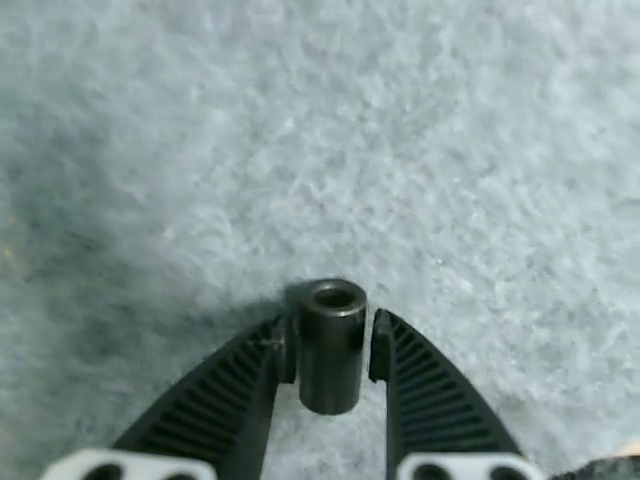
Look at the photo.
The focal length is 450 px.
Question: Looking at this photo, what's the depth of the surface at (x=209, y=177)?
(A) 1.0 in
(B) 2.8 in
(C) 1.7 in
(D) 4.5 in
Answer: D

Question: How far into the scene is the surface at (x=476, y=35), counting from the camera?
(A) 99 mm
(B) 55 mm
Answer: A

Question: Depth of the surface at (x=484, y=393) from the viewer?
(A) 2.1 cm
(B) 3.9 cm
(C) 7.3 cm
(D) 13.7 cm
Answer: D

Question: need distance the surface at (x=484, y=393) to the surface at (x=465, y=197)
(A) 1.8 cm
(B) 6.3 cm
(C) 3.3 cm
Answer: B

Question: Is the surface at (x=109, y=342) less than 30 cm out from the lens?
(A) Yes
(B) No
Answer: A

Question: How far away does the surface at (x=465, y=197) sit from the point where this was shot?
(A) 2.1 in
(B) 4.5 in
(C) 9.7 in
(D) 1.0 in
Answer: B

